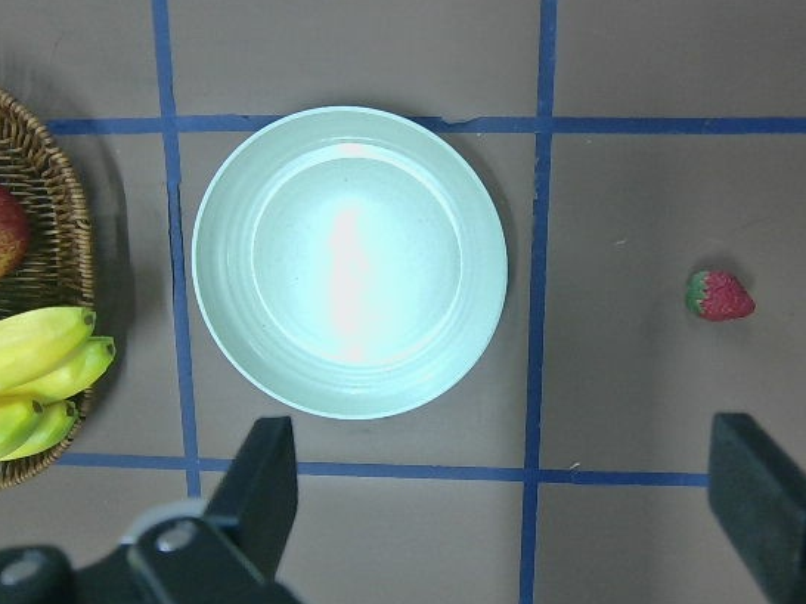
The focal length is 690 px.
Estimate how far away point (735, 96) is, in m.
0.41
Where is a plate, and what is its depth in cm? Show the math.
Position in the image: (349, 270)
Edges: (192, 262), (505, 262)
Span in pixels = 505 - 192 = 313 px
Actual span ~ 19.4 cm
Distance from the camera = focal length * actual span / span in pixels = 690 * 19.4 / 313 = 42.8 cm
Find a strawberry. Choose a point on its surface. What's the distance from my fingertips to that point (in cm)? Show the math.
Where the fingertips would meet: at (501, 430), depth ~ 15.9 cm
Strawberry: at (716, 297), depth ~ 41.3 cm
Ahead = object depth - fingertip depth = 41.3 - 15.9 = 25.4 cm
Right of the fingertips ~ 14.7 cm
Down from the fingertips ~ -1.8 cm
Straight-line distance = sqrt(ahead**2 + right**2 + down**2) = sqrt(25.4**2 + 14.7**2 + (-1.8)**2) = 29.4 cm
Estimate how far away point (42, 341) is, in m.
0.38
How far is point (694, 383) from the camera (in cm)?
45.0
